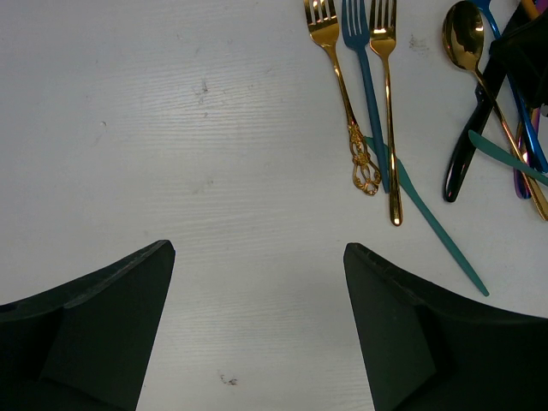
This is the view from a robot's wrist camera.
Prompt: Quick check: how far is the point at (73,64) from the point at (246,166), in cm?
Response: The distance from the point at (73,64) to the point at (246,166) is 17.7cm.

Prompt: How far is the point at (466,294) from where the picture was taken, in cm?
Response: Along the camera's viewing axis, the point at (466,294) is 31.4cm out.

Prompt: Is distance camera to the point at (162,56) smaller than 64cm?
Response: yes

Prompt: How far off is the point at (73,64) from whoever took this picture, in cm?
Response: The point at (73,64) appears at a camera distance of 29.3cm.

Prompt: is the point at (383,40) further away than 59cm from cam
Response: no

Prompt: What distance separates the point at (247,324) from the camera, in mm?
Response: From the viewpoint of this photo, the point at (247,324) is 315mm away.

